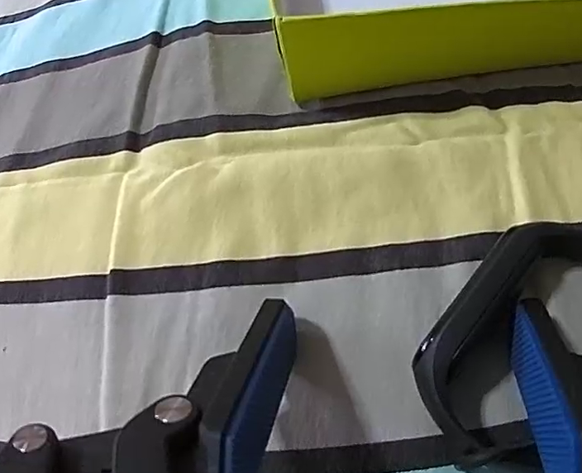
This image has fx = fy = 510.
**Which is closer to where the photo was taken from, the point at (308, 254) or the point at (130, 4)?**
the point at (308, 254)

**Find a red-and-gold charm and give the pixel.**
I can't spot any red-and-gold charm.

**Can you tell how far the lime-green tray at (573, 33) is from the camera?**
134 mm

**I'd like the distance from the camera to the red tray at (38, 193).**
I can't find the red tray in this picture.

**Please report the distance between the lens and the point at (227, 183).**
151 mm

